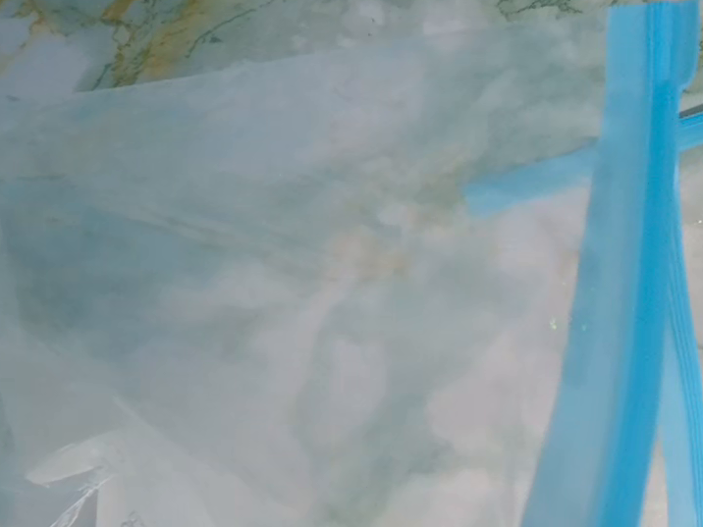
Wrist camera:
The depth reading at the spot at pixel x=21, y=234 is 268 mm.
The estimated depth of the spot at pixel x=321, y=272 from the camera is 258 mm.
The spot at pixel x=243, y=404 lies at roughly 254 mm from the camera.
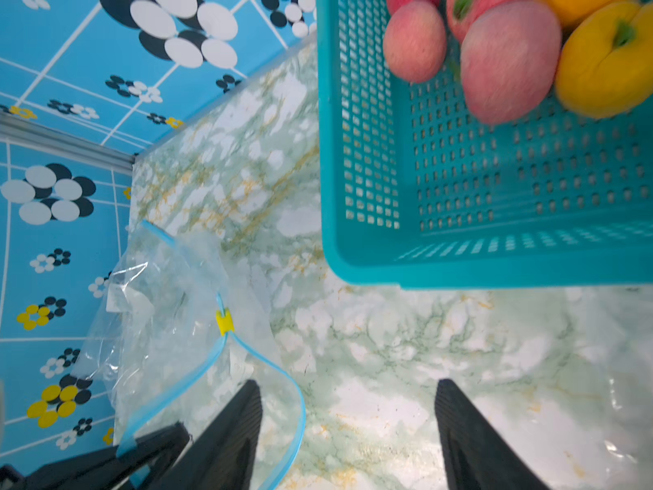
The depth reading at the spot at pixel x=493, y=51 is 188 mm.
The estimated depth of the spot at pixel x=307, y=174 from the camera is 373 mm.
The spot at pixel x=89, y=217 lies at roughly 678 mm from the camera.
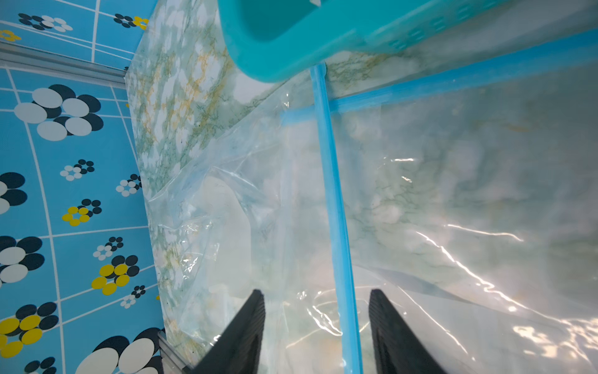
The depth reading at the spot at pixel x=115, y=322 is 553 mm.
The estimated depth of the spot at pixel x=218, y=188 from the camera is 307 mm.
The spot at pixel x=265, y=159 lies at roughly 237 mm from the camera.
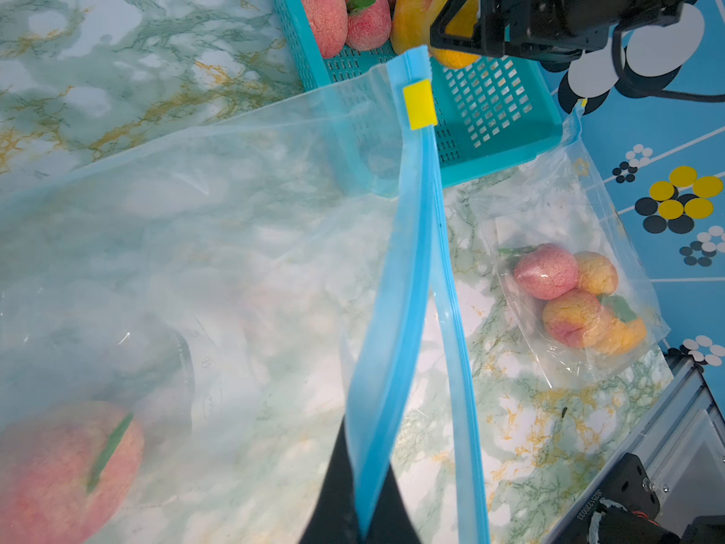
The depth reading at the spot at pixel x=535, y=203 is 450 mm.
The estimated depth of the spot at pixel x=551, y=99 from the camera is 332 mm.
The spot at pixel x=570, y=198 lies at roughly 483 mm from the camera.
